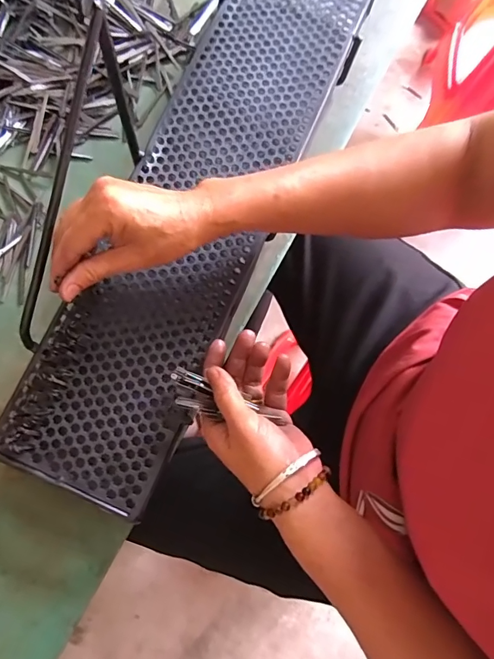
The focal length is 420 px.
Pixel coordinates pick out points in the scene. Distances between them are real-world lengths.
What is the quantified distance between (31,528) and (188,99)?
1.472 feet

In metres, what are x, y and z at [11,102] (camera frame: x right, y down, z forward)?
(-0.279, -0.262, 0.469)

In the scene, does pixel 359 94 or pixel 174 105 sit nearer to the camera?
pixel 174 105

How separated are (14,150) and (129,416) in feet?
1.144

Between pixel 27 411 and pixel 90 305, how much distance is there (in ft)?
0.352

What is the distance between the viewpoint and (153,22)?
0.516 metres

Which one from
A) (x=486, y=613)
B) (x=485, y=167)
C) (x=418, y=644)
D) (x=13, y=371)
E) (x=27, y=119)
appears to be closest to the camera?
(x=486, y=613)

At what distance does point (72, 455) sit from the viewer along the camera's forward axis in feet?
1.095

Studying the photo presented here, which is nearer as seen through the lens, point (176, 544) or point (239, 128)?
point (239, 128)

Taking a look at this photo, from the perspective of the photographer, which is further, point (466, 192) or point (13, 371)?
point (13, 371)

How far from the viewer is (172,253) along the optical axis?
1.010 feet

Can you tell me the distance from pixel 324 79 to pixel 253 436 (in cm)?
37.3

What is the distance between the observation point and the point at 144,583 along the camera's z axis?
3.048 ft

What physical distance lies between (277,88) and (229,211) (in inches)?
8.45

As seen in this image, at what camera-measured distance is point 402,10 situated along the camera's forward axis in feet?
1.918

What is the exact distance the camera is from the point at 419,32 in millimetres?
1375

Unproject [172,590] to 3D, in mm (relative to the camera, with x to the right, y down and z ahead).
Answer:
(-181, 609, 939)

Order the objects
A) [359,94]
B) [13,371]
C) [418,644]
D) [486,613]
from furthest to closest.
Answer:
[359,94] → [13,371] → [418,644] → [486,613]

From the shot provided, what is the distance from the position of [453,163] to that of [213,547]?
449 mm

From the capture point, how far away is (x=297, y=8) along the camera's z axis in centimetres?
47.9

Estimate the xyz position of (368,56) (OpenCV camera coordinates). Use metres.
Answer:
(0.141, -0.332, 0.553)

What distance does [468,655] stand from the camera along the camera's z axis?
287 mm

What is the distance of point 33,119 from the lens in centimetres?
47.2
